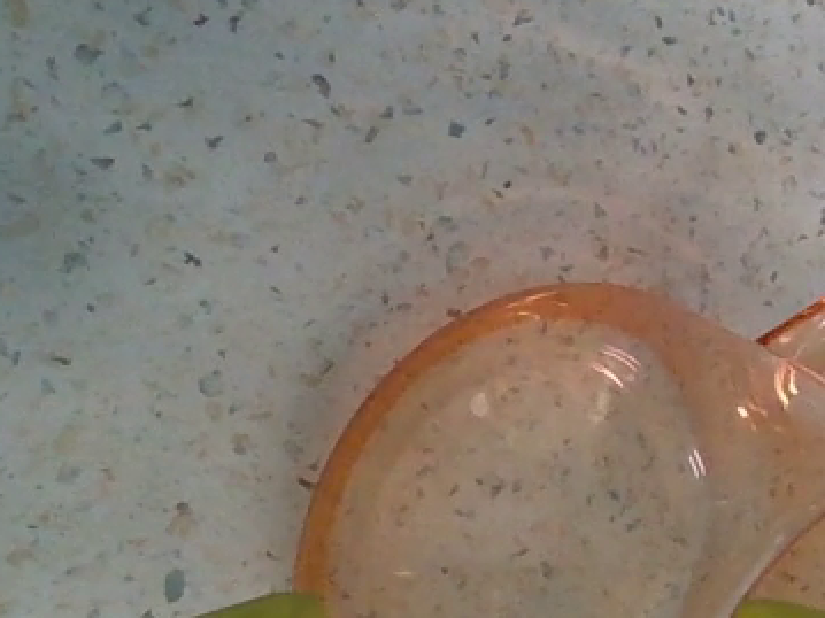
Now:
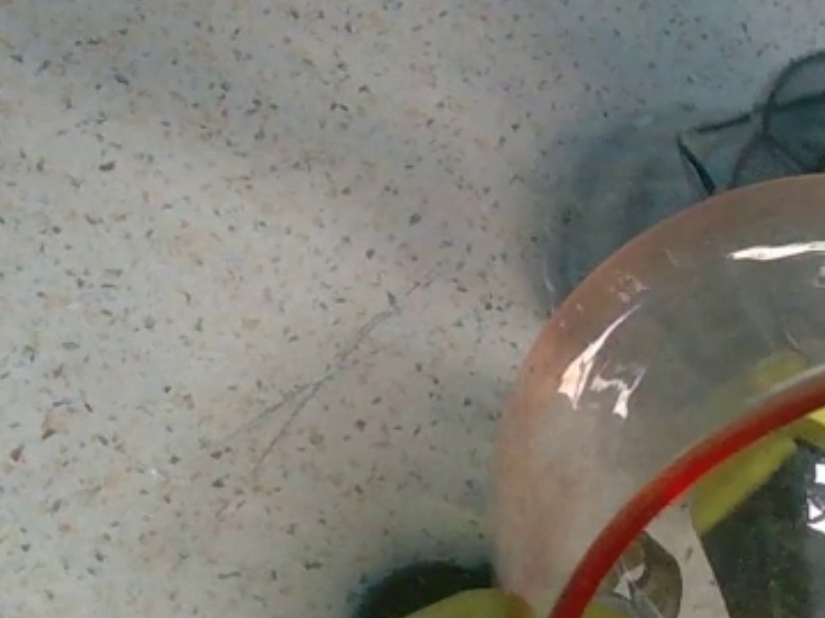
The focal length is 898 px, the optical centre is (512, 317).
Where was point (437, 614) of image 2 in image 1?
on the gripper
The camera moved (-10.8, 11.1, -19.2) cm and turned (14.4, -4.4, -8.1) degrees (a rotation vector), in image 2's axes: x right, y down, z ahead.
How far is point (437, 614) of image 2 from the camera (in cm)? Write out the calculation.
Match in image 1: it moves with the camera, so can't triangulate
Estimated depth ≈ 8.4 cm
